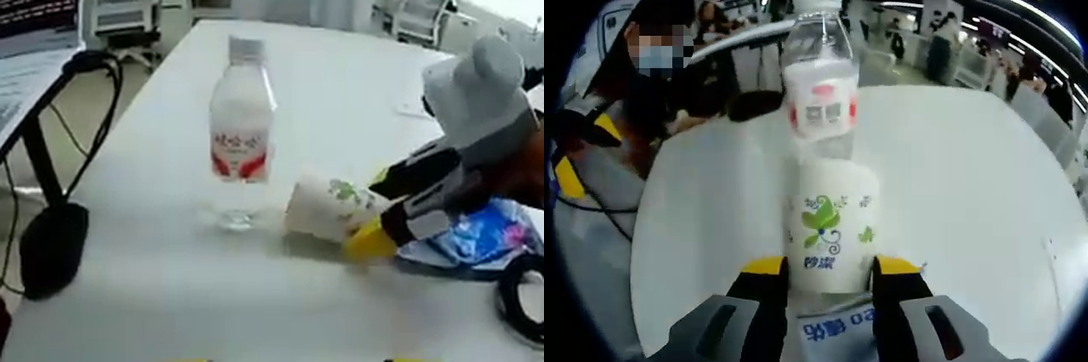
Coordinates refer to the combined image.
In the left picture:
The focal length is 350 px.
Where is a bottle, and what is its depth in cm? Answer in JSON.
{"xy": [242, 133], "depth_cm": 25.1}
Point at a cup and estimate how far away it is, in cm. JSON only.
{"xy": [329, 209], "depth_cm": 28.7}
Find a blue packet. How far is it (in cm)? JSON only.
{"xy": [478, 233], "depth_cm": 34.0}
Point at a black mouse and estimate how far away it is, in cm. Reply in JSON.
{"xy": [55, 246], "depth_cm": 25.1}
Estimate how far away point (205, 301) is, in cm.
26.2
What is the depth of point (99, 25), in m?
2.088
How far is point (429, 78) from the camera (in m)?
0.215
